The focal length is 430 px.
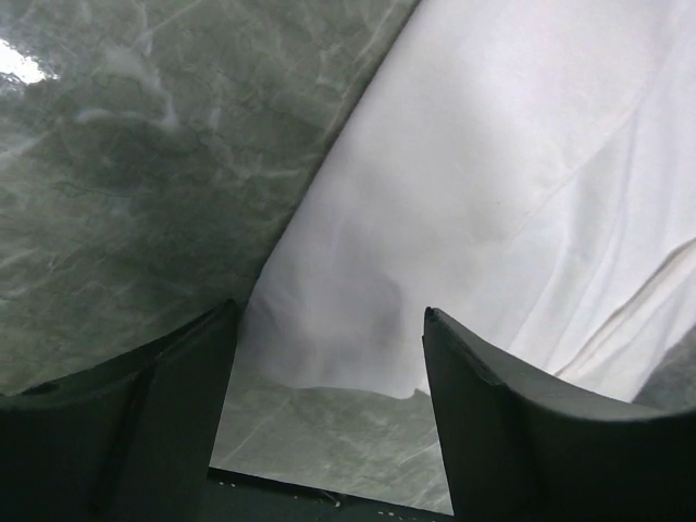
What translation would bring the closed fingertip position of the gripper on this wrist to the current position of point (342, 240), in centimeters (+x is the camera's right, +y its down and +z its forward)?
(0.4, -2.6, 0.7)

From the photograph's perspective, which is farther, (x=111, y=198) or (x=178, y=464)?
(x=111, y=198)

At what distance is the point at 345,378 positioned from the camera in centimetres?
19.5

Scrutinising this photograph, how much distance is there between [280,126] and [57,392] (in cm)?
8.9

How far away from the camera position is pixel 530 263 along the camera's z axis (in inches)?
8.00

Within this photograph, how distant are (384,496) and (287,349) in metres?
0.15

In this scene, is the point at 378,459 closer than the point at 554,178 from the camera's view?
No

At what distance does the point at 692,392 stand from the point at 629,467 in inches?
17.28

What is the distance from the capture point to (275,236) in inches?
5.73

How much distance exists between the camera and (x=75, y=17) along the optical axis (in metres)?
0.10

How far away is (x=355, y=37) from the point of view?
0.12 m

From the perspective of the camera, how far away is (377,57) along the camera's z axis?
12.8 centimetres

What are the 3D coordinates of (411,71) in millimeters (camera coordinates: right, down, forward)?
(21, -61, 134)

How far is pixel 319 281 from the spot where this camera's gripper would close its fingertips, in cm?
1.7

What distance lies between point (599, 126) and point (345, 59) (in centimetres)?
11.7

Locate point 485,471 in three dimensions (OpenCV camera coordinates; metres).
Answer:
(0.027, 0.041, 0.083)

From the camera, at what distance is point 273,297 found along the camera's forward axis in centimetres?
15.8

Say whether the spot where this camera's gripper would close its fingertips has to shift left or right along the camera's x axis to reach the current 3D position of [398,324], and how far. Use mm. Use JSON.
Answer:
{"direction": "right", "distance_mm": 29}

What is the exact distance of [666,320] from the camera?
0.28 meters

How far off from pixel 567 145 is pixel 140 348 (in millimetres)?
172

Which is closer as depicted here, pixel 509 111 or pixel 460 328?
pixel 460 328

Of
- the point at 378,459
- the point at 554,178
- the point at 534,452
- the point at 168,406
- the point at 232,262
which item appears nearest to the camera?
the point at 534,452

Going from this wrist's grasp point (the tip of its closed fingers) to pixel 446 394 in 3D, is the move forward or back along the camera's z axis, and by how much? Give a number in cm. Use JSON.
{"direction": "back", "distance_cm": 3.4}

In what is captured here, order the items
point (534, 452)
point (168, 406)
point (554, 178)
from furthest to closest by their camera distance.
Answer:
point (554, 178) → point (168, 406) → point (534, 452)

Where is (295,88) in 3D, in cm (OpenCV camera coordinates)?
(-1.5, -5.1, 12.4)

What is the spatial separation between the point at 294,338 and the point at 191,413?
0.07 meters

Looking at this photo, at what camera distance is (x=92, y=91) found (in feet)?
0.35
